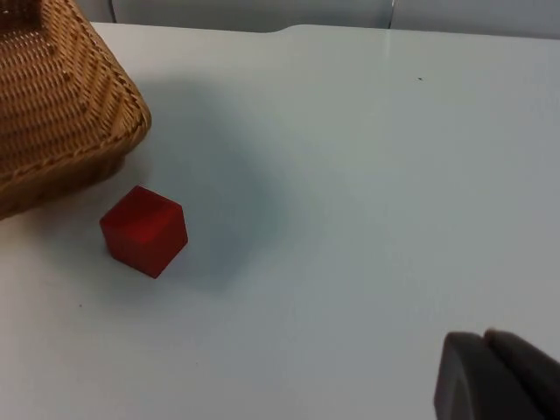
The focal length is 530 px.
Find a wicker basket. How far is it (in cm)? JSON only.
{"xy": [74, 114], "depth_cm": 54.8}
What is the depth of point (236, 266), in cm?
47.4
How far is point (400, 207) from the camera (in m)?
0.523
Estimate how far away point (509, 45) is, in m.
0.720
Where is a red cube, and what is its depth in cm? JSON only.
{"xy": [144, 229], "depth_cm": 43.9}
